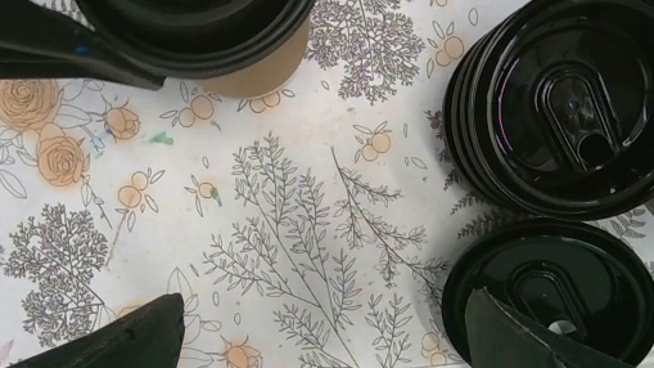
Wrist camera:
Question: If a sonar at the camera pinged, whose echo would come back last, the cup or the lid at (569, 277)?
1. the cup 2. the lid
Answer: 2.

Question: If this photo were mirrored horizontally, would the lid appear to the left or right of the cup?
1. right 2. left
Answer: 2.

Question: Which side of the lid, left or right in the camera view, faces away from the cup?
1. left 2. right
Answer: 2.

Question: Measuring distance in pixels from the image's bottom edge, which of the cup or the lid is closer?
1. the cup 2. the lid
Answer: 2.

